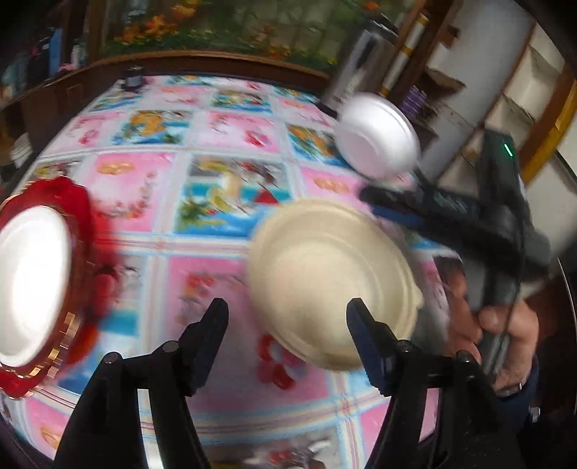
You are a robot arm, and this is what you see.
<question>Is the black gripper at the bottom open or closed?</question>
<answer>The gripper at the bottom is open.</answer>
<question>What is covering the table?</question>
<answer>A colorful patterned tablecloth</answer>
<question>What distance is the white foam bowl near (378, 137) from the camera at (centimeters)?</question>
<answer>25.8 centimetres</answer>
<question>How far is pixel (367, 261) from where the picture was taken (centimeters)?</question>
<answer>20.1 centimetres</answer>
<question>Depth to the cream plate near (324, 267), please. Answer in centimeters.</question>
<answer>19.4 centimetres</answer>
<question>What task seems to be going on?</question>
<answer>Handling or moving bowls on a table</answer>
<question>Which has the lower depth value, the patterned tablecloth near (216, 119) or pixel (223, 397)?</question>
<answer>pixel (223, 397)</answer>
